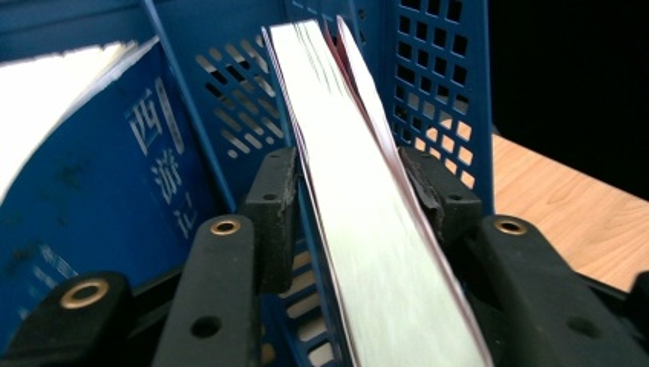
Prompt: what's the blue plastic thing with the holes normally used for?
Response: It's normally used for holding and organising things like books or files.

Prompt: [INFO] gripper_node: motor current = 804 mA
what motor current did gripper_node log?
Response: It logged a motor current of 804 mA.

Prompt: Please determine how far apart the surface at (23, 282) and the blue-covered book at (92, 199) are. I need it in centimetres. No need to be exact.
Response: ~5 cm.

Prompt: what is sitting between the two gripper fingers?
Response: A book or thick stack of pages, seen edge-on, is between the gripper fingers.

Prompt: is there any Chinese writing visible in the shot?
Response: Yes, there are white Chinese characters on the blue cover at the left.

